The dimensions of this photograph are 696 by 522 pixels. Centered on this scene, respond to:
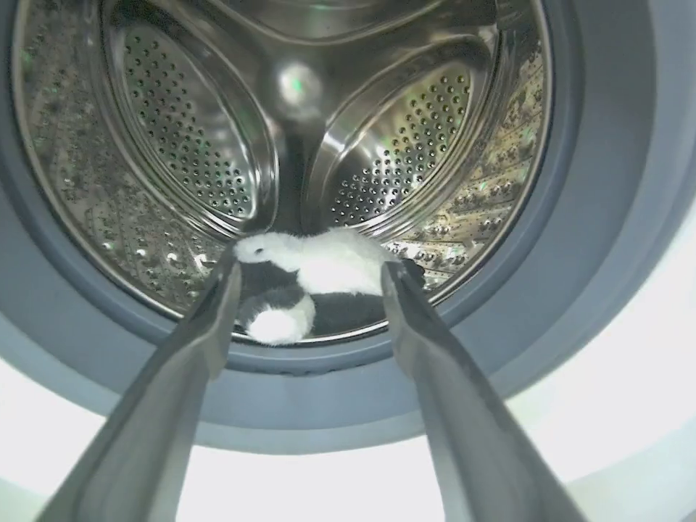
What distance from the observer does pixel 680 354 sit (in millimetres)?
199

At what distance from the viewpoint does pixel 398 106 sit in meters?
0.485

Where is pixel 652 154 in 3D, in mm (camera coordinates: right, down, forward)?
(110, -38, 132)

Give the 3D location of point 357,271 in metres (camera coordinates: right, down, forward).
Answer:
(0.007, 0.010, 0.340)

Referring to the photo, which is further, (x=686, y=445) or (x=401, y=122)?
(x=401, y=122)

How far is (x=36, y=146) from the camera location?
200 mm

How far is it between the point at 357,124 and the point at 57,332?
1.378ft

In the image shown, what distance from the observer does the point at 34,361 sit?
0.179 meters

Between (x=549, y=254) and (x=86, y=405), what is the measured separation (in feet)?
0.905

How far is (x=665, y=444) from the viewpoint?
21.6cm

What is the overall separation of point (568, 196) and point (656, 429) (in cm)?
15.1

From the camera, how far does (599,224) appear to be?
6.23 inches

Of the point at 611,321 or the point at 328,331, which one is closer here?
the point at 611,321

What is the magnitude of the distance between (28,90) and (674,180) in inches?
12.70

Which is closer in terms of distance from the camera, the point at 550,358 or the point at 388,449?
the point at 550,358

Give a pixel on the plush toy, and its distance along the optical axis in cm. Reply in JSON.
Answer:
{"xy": [329, 269], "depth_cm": 34.1}

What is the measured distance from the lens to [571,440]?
234 mm

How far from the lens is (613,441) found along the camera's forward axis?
22.3 cm
